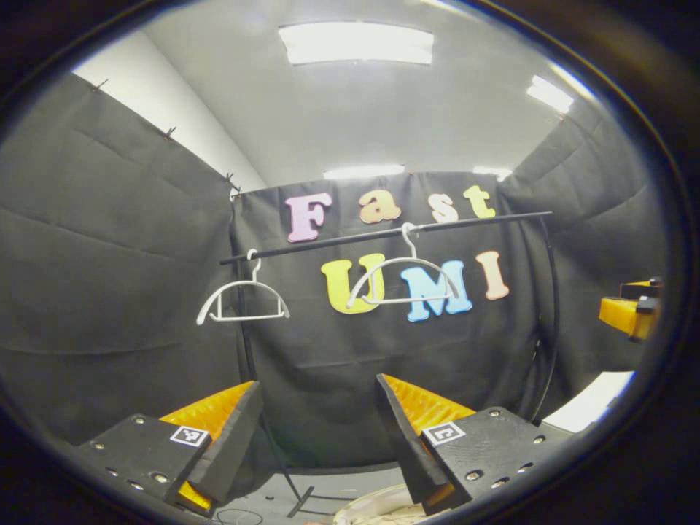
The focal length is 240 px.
Of the two, the black rail at <388, 233> and pixel <267, 132>, the one nearest the camera is the black rail at <388, 233>.
Taking depth into account, the black rail at <388, 233> and pixel <335, 159> are 2.64 m apart.
The offset in depth of pixel <283, 370> relative to pixel <125, 202> is 0.46 m.
The scene depth at pixel <335, 159> is 2.76 m.
The direct distance between pixel <333, 137> and pixel <319, 121> works out to 0.32 m.
From the lens, pixel <319, 121> is about 2.08 m away.
The z-distance from the camera to pixel <333, 137> is 2.36 m.
Pixel <267, 132> lies at a distance from pixel <235, 339> of about 2.35 m.
